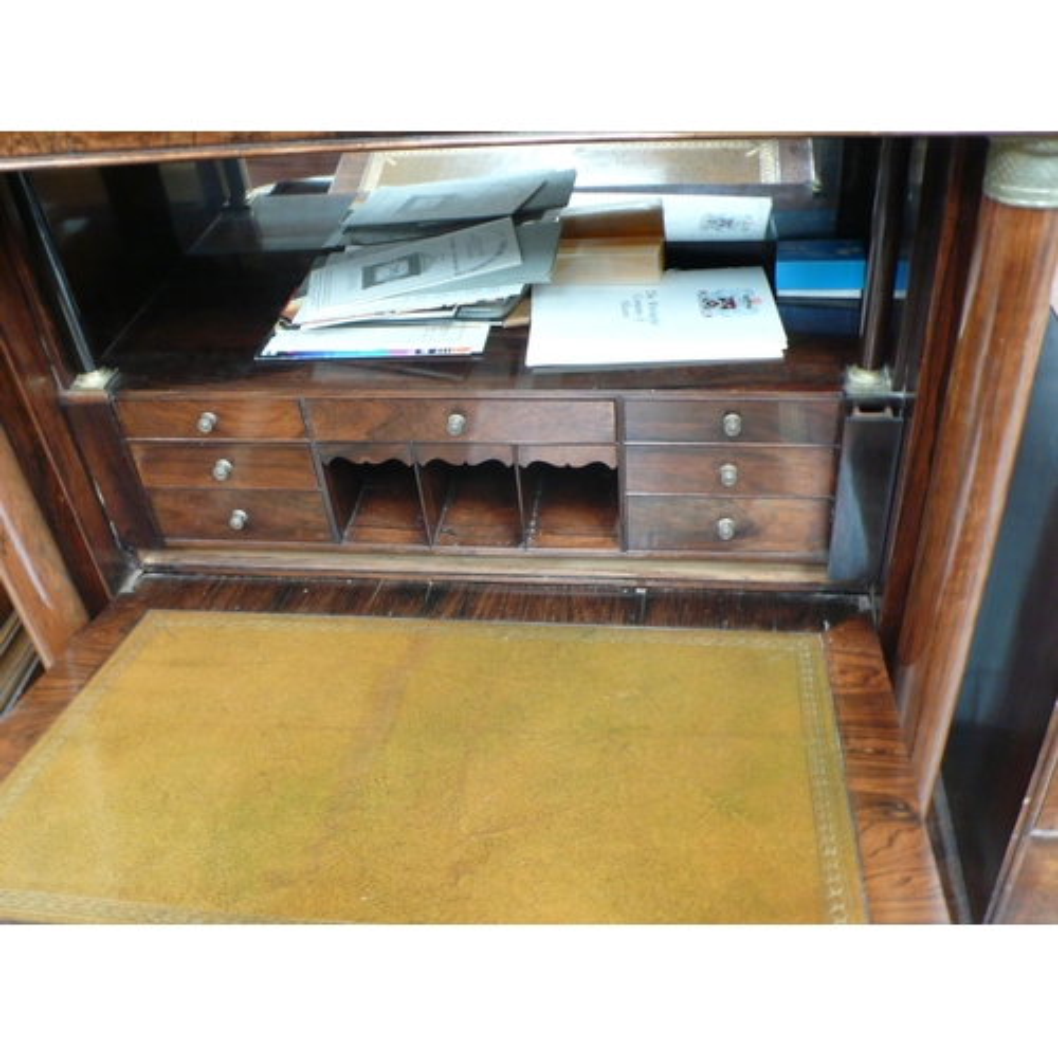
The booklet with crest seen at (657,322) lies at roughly 1.88 metres from the camera.
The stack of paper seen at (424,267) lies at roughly 1.93 metres from the camera.
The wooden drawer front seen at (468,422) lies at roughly 1.88 metres from the camera.
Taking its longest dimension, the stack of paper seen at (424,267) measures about 0.40 metres.
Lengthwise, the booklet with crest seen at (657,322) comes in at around 0.28 metres.
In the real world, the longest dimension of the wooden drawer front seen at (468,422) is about 0.34 metres.
